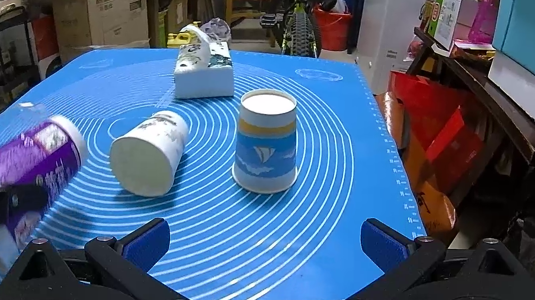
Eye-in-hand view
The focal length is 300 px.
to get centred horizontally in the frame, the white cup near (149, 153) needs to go right.
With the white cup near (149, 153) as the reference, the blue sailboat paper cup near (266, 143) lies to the right in the picture.
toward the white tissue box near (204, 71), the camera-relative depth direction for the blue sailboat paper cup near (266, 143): farther
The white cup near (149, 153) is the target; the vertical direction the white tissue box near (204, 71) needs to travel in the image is down.
